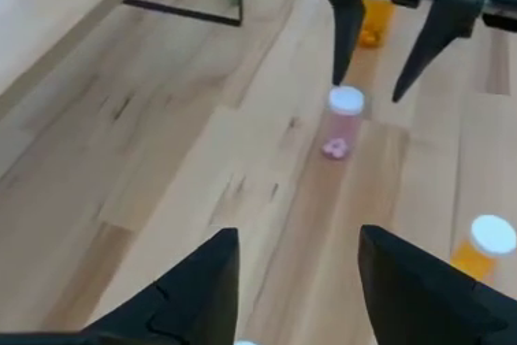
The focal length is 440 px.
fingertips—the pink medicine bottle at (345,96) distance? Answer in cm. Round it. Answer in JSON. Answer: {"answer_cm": 25}
